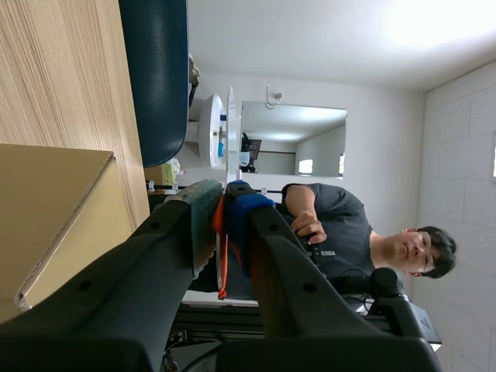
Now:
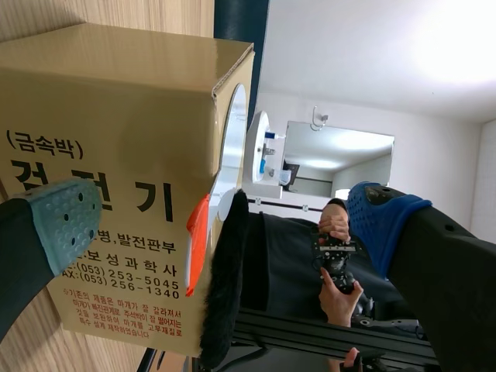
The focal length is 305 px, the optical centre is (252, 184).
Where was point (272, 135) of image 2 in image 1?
[227, 118]
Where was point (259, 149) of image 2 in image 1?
[215, 133]
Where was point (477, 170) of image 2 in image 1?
[424, 136]
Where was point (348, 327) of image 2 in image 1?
hidden
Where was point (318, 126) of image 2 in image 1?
[273, 105]
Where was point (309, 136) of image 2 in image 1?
[266, 113]
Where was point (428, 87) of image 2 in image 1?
[375, 60]
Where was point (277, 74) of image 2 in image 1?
[225, 55]
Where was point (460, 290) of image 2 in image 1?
on the gripper
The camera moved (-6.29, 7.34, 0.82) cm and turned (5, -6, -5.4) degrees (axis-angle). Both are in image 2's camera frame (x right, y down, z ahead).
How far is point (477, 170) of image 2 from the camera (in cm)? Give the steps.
Match in image 1: (424, 136)
Lens distortion: small
With the camera's turn undone = (424, 136) rotated by (-5, 6, 5.4) degrees = (470, 179)
Shift in y = 179 − 170 = 9 px, too small to triangulate
Depth ≈ 234.0 cm
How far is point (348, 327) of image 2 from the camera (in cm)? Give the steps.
Match in image 1: hidden, so can't triangulate
Depth ≈ 77.1 cm
